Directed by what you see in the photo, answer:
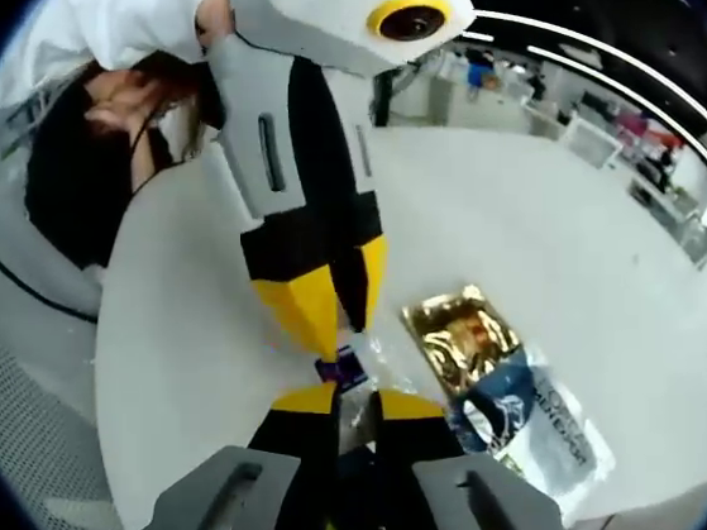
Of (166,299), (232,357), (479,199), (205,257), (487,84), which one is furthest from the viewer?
(487,84)

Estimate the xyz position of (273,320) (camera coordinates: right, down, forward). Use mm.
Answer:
(-46, 32, 147)

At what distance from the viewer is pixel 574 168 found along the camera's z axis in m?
0.50

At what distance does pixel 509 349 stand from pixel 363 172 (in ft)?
0.43

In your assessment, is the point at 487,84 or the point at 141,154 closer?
the point at 141,154

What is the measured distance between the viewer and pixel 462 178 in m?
0.30

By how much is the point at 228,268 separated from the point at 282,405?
0.12m

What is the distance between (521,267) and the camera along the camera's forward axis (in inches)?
7.63

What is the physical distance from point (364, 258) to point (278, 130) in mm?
67

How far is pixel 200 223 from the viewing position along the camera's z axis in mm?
207

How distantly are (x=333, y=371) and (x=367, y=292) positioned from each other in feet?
0.14

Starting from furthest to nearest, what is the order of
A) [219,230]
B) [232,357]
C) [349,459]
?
[219,230] → [232,357] → [349,459]

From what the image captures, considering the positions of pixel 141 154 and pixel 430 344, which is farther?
pixel 141 154

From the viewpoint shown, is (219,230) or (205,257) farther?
(219,230)

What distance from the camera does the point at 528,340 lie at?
0.472 ft

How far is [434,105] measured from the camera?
276.0 cm

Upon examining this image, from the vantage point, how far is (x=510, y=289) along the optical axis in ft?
0.58

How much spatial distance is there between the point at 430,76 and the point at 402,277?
3.42 metres

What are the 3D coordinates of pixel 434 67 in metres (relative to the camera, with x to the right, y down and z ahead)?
(0.940, -2.327, 2.431)

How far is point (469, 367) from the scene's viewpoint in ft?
0.42

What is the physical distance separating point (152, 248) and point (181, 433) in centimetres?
15.6

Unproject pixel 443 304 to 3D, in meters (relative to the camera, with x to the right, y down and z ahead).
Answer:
(0.056, 0.025, 0.161)

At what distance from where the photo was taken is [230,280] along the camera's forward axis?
6.52 inches
